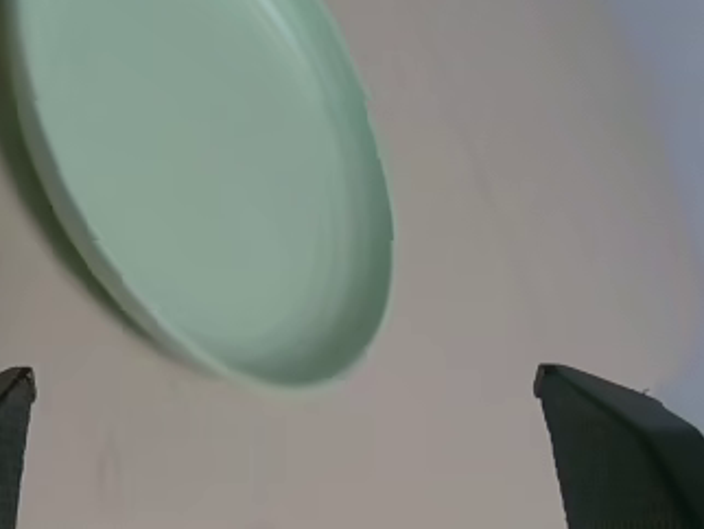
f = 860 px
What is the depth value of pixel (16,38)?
Around 22.5 centimeters.
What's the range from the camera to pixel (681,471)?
It's roughly 9.9 centimeters from the lens.
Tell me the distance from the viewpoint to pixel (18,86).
Pixel (18,86) sits about 22.3 centimeters away.
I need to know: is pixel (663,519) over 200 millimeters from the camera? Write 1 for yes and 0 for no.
0
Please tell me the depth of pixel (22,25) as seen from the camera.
Roughly 22.7 centimeters.
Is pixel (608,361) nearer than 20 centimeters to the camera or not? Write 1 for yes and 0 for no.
0
